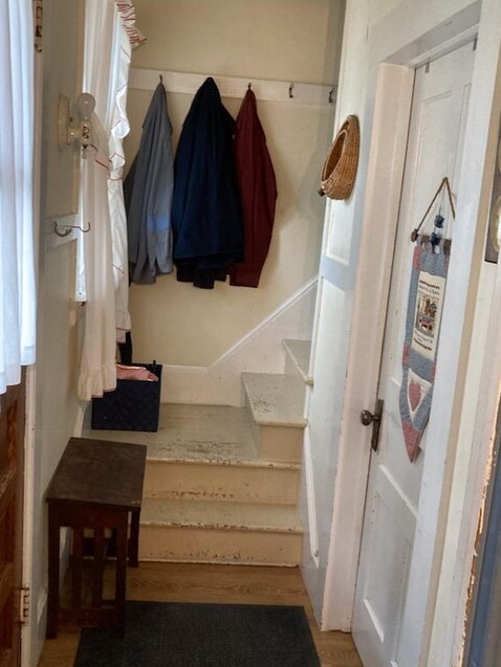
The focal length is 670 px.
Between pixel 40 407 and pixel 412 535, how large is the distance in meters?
1.13

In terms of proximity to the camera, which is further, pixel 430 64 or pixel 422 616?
pixel 430 64

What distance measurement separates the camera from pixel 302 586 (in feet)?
8.90

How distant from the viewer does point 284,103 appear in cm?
336

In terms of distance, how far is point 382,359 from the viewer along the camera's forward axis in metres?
2.24

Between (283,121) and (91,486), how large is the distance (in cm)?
207

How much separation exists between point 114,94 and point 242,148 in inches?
30.2

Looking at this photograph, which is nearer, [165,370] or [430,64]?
[430,64]

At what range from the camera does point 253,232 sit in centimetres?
333

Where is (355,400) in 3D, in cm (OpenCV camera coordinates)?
(35, 23, 227)

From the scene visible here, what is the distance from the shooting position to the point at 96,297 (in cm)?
233

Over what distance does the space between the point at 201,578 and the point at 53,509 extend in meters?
0.82

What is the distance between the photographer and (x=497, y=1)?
1.33 metres

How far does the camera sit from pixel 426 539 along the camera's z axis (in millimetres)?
1569

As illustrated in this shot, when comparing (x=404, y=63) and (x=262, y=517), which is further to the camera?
(x=262, y=517)

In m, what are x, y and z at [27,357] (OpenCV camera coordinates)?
(-0.59, 0.06, 1.73)

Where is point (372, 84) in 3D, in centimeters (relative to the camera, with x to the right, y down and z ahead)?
(39, -80, 215)

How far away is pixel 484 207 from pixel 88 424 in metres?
2.16

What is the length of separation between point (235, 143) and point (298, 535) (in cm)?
186

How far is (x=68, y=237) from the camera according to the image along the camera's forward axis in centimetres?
219

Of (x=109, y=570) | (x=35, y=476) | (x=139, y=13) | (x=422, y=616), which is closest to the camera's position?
(x=422, y=616)

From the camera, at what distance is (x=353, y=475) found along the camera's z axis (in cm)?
233

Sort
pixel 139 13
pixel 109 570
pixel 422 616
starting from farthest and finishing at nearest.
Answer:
pixel 139 13 > pixel 109 570 > pixel 422 616
